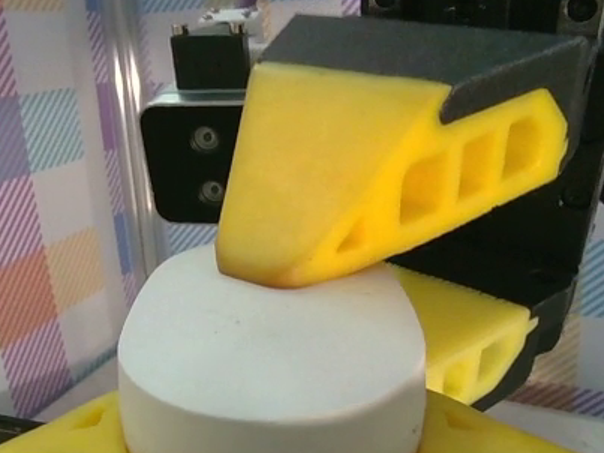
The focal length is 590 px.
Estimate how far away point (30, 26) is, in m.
0.653
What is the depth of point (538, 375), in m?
0.675
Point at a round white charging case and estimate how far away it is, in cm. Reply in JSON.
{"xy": [272, 402], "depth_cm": 6.2}
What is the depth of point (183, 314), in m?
0.078
